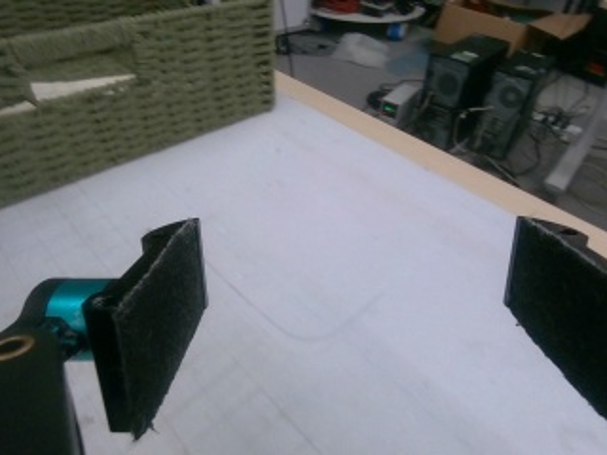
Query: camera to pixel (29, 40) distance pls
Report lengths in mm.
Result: approximately 293 mm
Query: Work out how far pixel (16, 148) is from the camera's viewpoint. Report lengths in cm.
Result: approximately 31.8 cm
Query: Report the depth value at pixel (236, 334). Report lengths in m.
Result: approximately 0.256 m
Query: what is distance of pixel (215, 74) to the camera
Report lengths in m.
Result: approximately 0.405 m
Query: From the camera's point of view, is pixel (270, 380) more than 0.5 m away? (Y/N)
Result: N
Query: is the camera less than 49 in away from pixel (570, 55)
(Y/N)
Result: N
